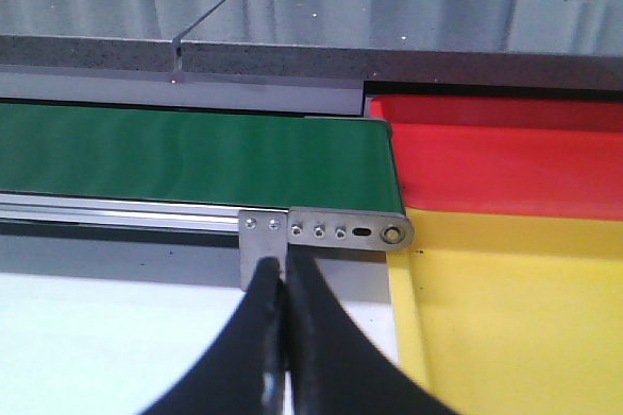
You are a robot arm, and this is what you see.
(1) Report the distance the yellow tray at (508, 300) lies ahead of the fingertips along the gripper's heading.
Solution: approximately 20.6 cm
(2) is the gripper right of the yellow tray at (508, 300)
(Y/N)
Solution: N
